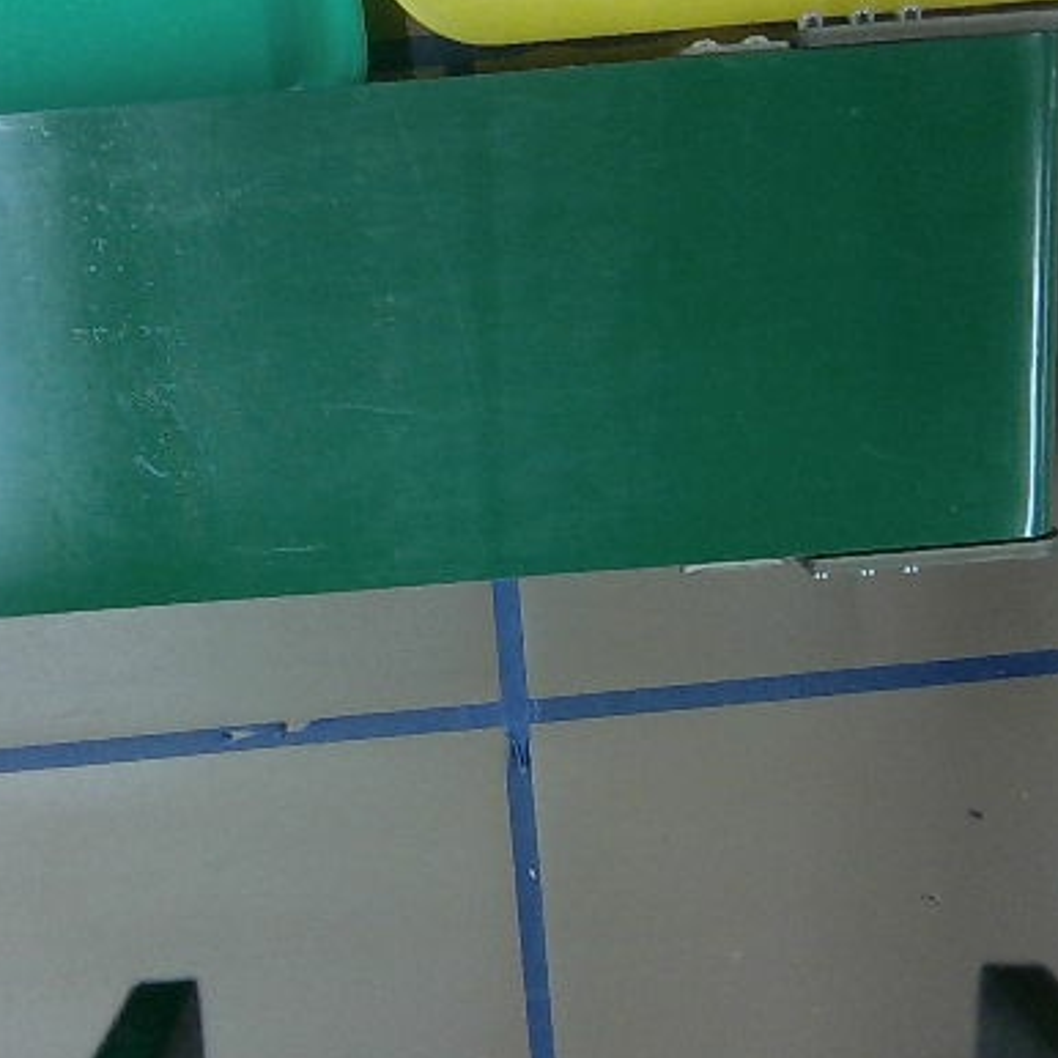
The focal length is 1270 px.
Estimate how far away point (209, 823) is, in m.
0.497
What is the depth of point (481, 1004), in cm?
51.9
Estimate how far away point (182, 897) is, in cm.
50.5
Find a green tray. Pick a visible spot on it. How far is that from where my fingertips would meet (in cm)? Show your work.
Where the fingertips would meet: pixel (581, 1001), depth ≈ 16.0 cm
Green tray: pixel (675, 311), depth ≈ 38.0 cm
Ahead = object depth − fingertip depth = 38.0 − 16.0 = 22.0 cm
Right of the fingertips ≈ 4.4 cm
Down from the fingertips ≈ -12.7 cm
Total distance = √(ahead² + right² + down²) = √(22.0² + 4.4² + (-12.7)²) = 25.8 cm
